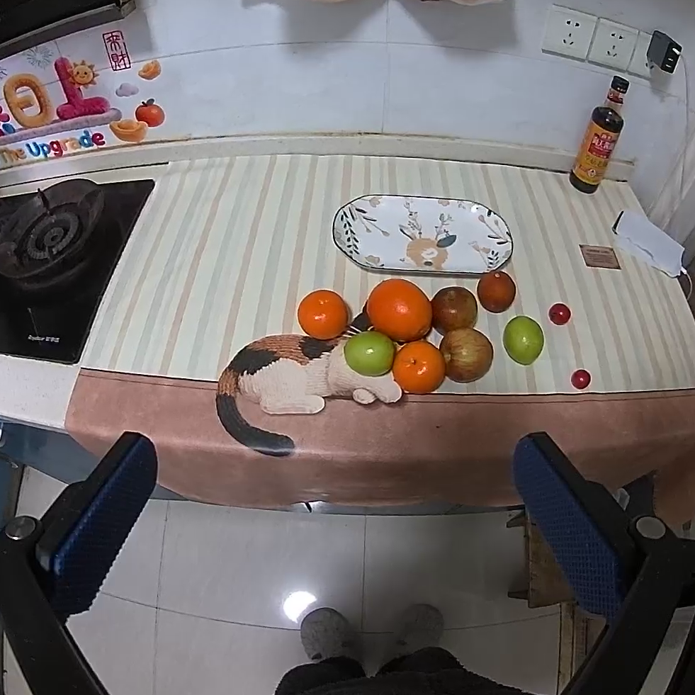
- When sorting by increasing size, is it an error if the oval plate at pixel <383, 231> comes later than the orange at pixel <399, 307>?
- No
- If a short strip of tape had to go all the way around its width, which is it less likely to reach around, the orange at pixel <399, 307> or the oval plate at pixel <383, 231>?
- The oval plate
